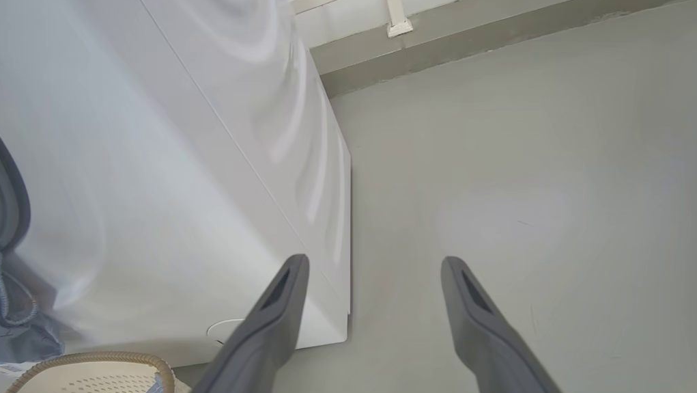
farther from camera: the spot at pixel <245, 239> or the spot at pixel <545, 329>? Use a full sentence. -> Of the spot at pixel <245, 239> and the spot at pixel <545, 329>, the one with the larger depth is the spot at pixel <545, 329>.
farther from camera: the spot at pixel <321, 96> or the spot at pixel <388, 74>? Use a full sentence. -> Of the spot at pixel <321, 96> and the spot at pixel <388, 74>, the one with the larger depth is the spot at pixel <388, 74>.
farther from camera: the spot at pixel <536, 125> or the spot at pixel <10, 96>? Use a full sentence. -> Of the spot at pixel <536, 125> and the spot at pixel <10, 96>, the one with the larger depth is the spot at pixel <536, 125>.
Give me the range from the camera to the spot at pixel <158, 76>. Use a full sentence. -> The camera's distance to the spot at pixel <158, 76> comes out to 209 mm.
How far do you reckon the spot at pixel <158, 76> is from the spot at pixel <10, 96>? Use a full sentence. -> distance from the spot at pixel <158, 76> to the spot at pixel <10, 96> is roughly 96 mm
